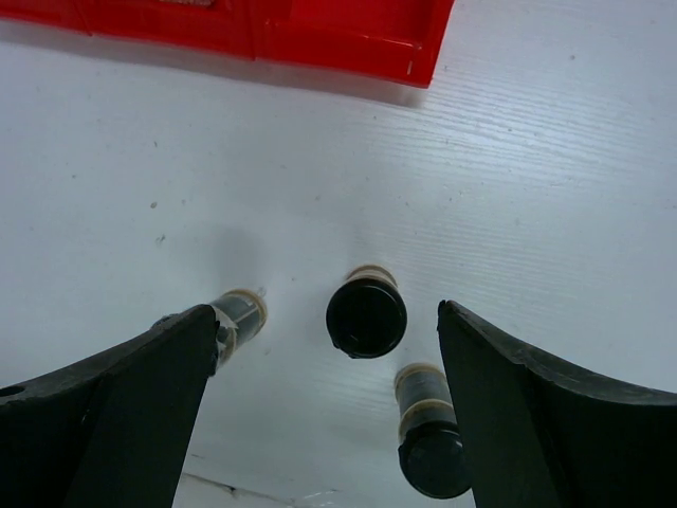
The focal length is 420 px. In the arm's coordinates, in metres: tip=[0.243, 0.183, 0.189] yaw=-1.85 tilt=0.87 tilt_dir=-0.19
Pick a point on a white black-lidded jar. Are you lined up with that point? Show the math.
White black-lidded jar: at (365, 311)
Going straight down, the gripper lands at: (342, 295)
Offset right in the image ~ 0.011 m
Offset up in the image ~ -0.007 m
Image right, in the arm's axes = (cos(yaw), sin(yaw)) = (cos(-1.85), sin(-1.85)) = (-0.276, -0.961)
Image up, in the arm's axes = (-sin(yaw), cos(yaw)) = (0.961, -0.276)
Move = offset right * image right + offset up * image up = 0.011 * (-0.276, -0.961) + (-0.007) * (0.961, -0.276) = (-0.010, -0.009) m
New position = tip + move = (0.243, 0.183) + (-0.010, -0.009) = (0.233, 0.174) m
Length of the move = sqrt((-0.010)**2 + (-0.009)**2) = 0.013 m
Lined up (within 0.02 m)? 0.013 < 0.02, so yes
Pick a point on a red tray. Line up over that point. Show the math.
Red tray: at (388, 39)
Going straight down, the gripper lands at: (342, 295)
Offset right in the image ~ 0.025 m
Offset up in the image ~ 0.153 m
Image right, in the arm's axes = (cos(yaw), sin(yaw)) = (cos(-1.85), sin(-1.85)) = (-0.276, -0.961)
Image up, in the arm's axes = (-sin(yaw), cos(yaw)) = (0.961, -0.276)
Move = offset right * image right + offset up * image up = 0.025 * (-0.276, -0.961) + 0.153 * (0.961, -0.276) = (0.140, -0.066) m
New position = tip + move = (0.243, 0.183) + (0.140, -0.066) = (0.383, 0.117) m
Length of the move = sqrt(0.140**2 + (-0.066)**2) = 0.155 m
Lined up to begin with (within 0.02 m)? 0.155 >= 0.02, so no
